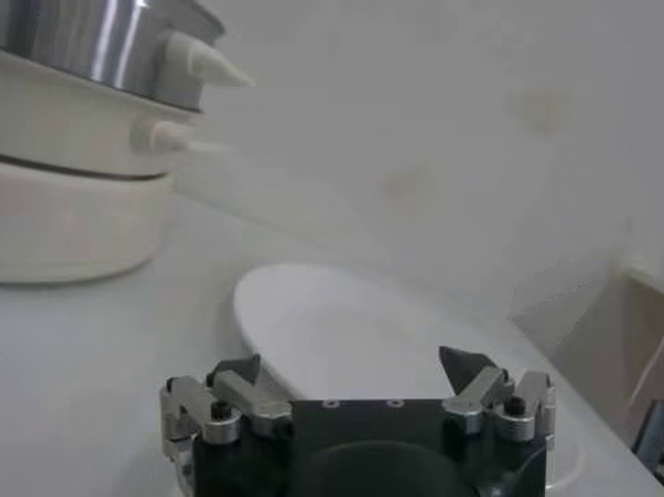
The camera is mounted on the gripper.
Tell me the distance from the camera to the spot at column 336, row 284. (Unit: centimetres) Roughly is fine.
50 cm

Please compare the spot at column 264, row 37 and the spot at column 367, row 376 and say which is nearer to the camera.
the spot at column 367, row 376

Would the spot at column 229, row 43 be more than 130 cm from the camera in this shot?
no

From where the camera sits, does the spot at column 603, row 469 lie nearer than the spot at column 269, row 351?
no

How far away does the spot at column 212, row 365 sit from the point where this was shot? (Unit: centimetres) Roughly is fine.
31 cm

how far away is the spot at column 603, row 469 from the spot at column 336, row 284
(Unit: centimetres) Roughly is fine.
30 cm

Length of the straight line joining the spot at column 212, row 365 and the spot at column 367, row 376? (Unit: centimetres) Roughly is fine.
13 cm

